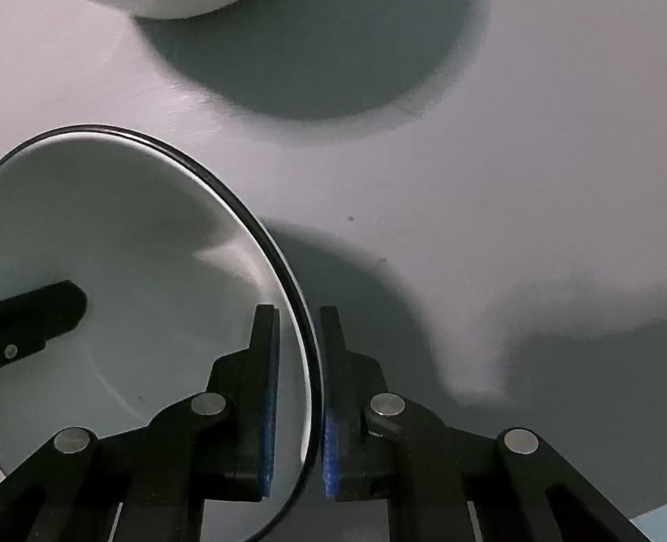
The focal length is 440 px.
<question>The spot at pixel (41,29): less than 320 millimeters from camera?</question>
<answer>yes</answer>
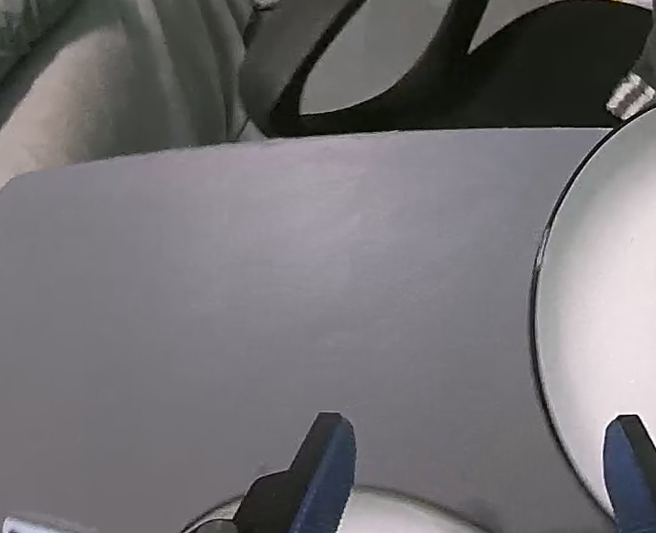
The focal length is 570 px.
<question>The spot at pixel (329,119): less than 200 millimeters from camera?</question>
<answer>no</answer>
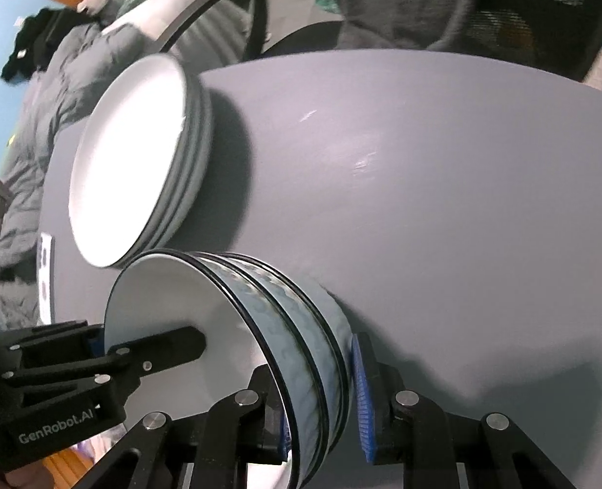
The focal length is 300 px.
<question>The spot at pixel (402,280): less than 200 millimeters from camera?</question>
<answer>yes</answer>
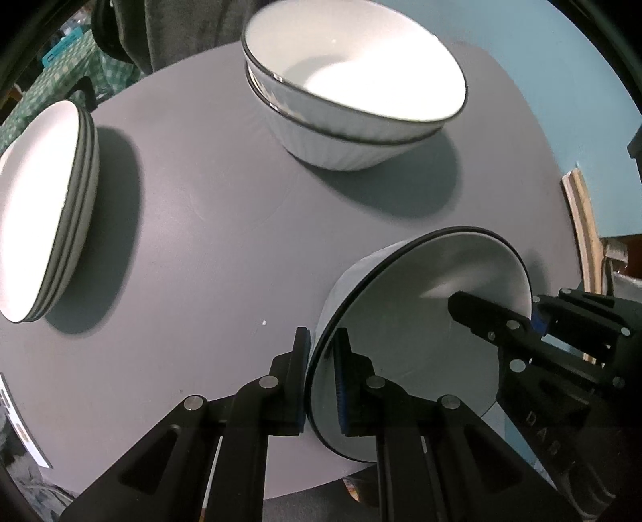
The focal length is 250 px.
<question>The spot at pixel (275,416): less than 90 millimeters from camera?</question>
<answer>yes</answer>
